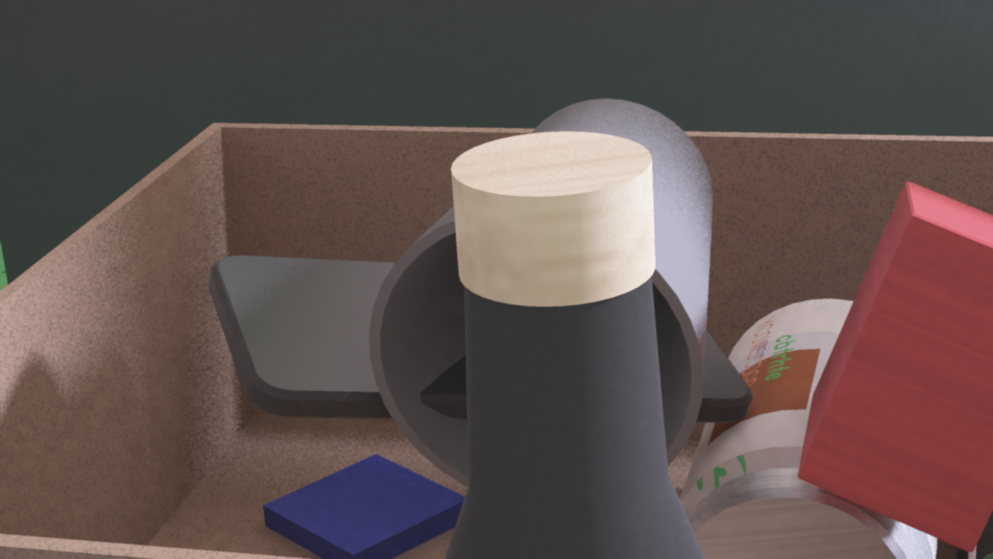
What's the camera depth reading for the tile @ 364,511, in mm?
Roughly 640mm.

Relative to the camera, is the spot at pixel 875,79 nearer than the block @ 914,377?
No.

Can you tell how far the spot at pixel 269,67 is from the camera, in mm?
About 1071mm from the camera.

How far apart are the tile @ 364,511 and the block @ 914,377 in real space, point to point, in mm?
Straight line: 253mm.

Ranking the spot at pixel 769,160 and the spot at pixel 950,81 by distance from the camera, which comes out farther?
It's the spot at pixel 950,81.

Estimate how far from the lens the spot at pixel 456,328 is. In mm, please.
It's roughly 530mm from the lens.

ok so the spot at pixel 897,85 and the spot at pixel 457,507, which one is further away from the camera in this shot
The spot at pixel 897,85 sits farther back.

